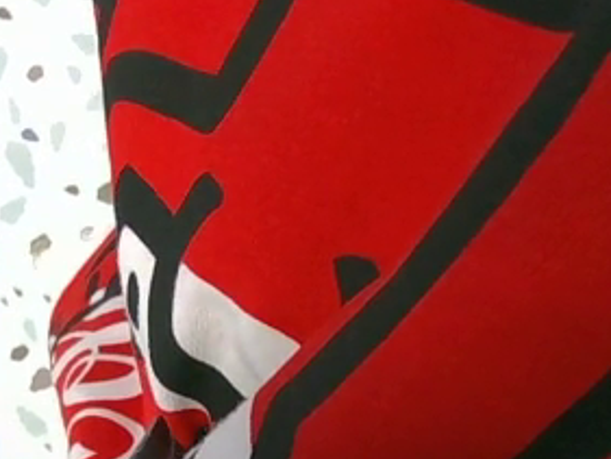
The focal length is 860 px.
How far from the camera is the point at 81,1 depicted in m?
0.427

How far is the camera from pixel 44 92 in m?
0.441

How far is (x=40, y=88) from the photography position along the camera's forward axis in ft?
1.450

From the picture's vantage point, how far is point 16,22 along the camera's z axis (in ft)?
1.450

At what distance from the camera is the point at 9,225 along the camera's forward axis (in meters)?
0.459

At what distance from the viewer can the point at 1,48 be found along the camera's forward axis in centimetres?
44.7

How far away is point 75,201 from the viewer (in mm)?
443
